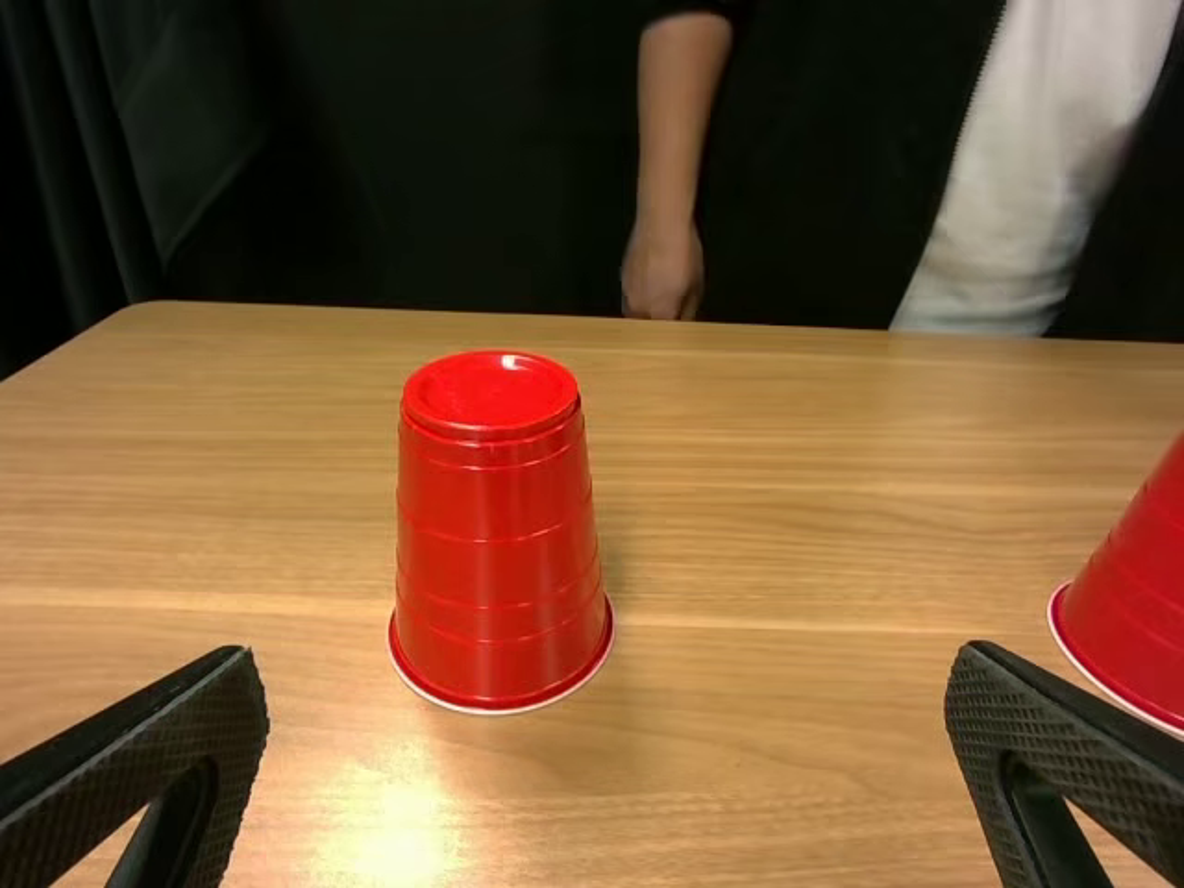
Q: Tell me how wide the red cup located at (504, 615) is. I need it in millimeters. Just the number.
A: 70
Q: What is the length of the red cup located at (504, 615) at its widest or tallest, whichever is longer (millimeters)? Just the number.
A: 134
